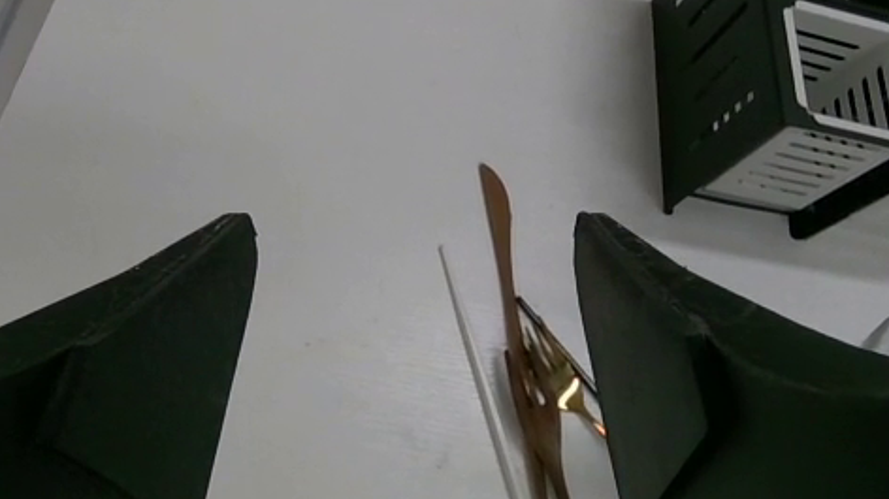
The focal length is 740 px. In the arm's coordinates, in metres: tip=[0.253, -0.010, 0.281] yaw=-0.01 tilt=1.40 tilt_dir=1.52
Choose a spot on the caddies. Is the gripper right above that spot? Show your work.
Caddies: at (850, 81)
Where the gripper would land: (303, 430)
Error right in the image: about 0.325 m
Error up in the image: about 0.209 m
Image right, in the arm's axes = (cos(yaw), sin(yaw)) = (cos(-0.01), sin(-0.01)) = (1.000, -0.010)
Image up, in the arm's axes = (-sin(yaw), cos(yaw)) = (0.010, 1.000)
Move = error right * image right + error up * image up = 0.325 * (1.000, -0.010) + 0.209 * (0.010, 1.000) = (0.327, 0.206) m
Target = tip + move = (0.253, -0.010) + (0.327, 0.206) = (0.580, 0.196) m
Distance to move = sqrt(0.327^2 + 0.206^2) = 0.386 m
Lined up (within 0.02 m)? 0.386 >= 0.02, so no
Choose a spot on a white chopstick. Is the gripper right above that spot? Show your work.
White chopstick: at (479, 383)
Where the gripper would land: (303, 430)
Error right in the image: about 0.097 m
Error up in the image: about 0.028 m
Image right, in the arm's axes = (cos(yaw), sin(yaw)) = (cos(-0.01), sin(-0.01)) = (1.000, -0.010)
Image up, in the arm's axes = (-sin(yaw), cos(yaw)) = (0.010, 1.000)
Move = error right * image right + error up * image up = 0.097 * (1.000, -0.010) + 0.028 * (0.010, 1.000) = (0.097, 0.027) m
Target = tip + move = (0.253, -0.010) + (0.097, 0.027) = (0.350, 0.017) m
Distance to move = sqrt(0.097^2 + 0.027^2) = 0.101 m
Lined up (within 0.02 m)? 0.101 >= 0.02, so no
